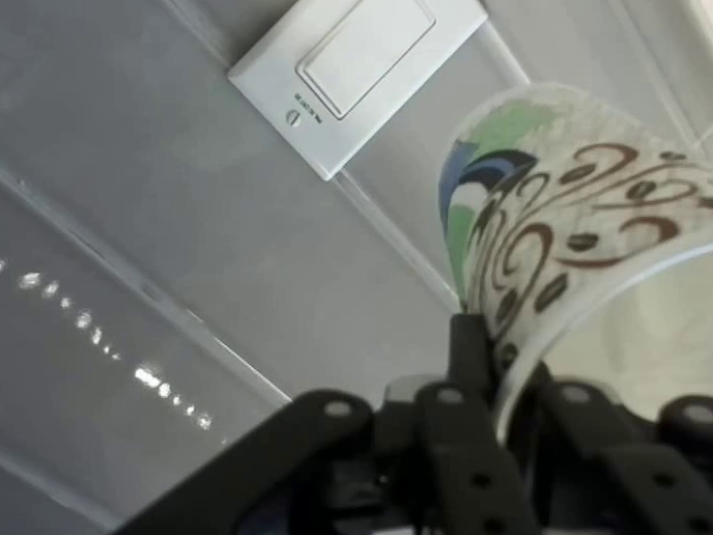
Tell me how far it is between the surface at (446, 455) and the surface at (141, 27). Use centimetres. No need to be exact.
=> 27cm
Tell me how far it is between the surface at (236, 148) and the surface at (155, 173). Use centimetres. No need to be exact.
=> 4cm
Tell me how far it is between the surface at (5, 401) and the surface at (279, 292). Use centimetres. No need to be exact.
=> 14cm
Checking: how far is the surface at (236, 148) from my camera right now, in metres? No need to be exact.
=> 0.35m
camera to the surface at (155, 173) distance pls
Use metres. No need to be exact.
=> 0.34m
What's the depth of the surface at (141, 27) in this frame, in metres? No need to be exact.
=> 0.32m
